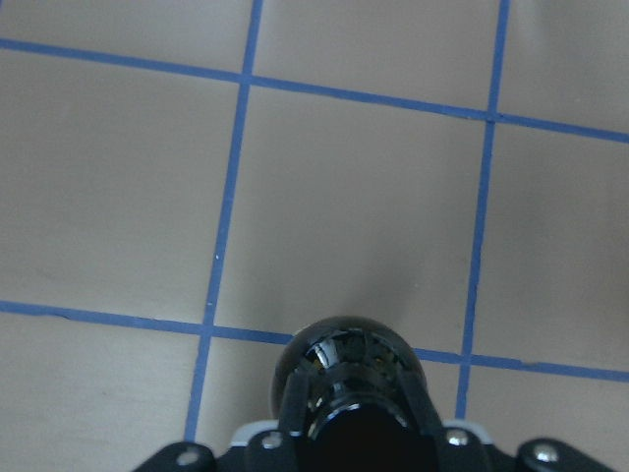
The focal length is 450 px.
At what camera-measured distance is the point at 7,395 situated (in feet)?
1.280

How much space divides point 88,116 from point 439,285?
0.363 m

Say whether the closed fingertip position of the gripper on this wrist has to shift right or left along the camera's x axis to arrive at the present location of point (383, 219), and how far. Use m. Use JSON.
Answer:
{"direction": "right", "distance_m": 0.050}

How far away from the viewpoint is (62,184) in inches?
16.17

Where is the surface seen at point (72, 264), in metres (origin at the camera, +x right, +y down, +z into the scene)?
(-0.220, 0.026, 0.405)

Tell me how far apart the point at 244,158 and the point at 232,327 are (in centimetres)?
15.7

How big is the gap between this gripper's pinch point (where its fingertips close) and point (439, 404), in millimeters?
295

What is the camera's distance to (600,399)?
43.4cm

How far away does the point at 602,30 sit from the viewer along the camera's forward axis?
0.471 meters

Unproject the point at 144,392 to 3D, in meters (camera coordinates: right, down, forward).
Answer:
(-0.153, 0.139, 0.400)

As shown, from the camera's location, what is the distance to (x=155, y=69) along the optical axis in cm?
42.8

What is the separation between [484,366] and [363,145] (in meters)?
0.239

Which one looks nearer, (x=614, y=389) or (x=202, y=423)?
(x=202, y=423)

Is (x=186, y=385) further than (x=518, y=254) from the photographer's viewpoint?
No

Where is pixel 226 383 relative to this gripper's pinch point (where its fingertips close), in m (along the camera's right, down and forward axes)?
(-0.094, 0.074, 0.246)

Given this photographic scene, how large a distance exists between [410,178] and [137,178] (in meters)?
0.256

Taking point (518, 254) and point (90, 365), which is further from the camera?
point (518, 254)

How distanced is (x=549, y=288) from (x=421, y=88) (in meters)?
0.232

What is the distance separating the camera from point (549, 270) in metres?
0.442

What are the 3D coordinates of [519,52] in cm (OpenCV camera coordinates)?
(20.4, -18.5, 46.1)

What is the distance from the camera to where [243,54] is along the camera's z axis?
0.436 metres

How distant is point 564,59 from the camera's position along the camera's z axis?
0.464m

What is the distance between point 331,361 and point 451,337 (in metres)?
0.282

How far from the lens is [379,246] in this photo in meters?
0.430

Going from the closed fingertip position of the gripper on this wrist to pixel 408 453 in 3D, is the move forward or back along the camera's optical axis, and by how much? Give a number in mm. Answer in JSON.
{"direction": "back", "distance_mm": 35}
